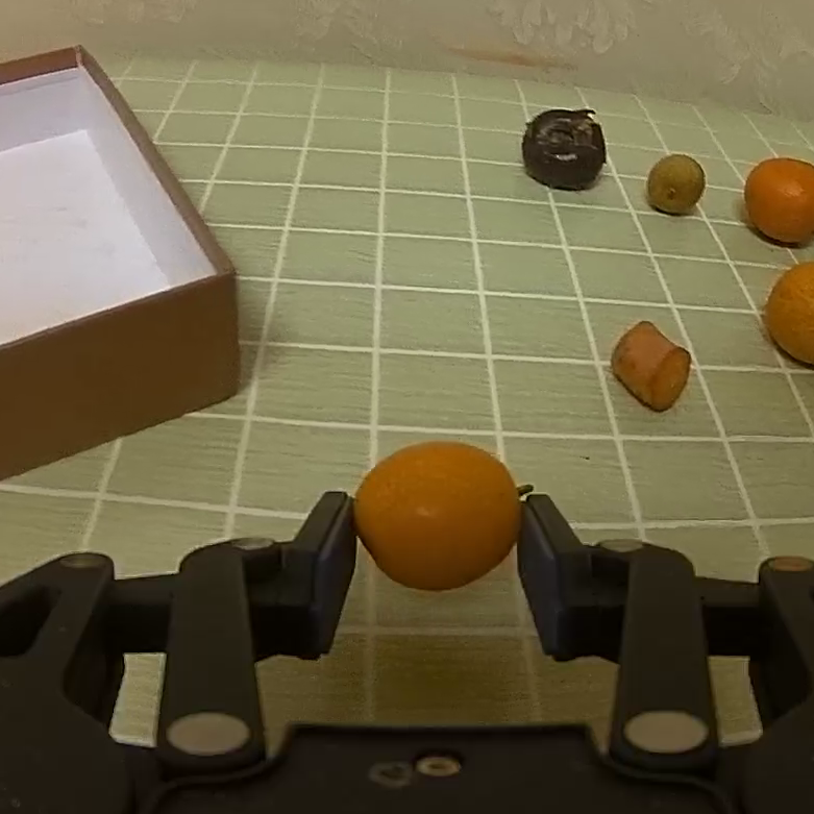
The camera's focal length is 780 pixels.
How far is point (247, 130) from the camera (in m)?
0.360
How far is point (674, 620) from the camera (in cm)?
8.1
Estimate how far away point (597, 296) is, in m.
0.288
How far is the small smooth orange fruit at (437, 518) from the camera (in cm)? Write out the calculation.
Actual span ≈ 2.8 cm
Opposite edges: (437, 441), (437, 591)
Span in pixels = 591 − 441 = 150 px
Distance = focal length × actual span / span in pixels = 780 × 2.8 / 150 = 14.6 cm
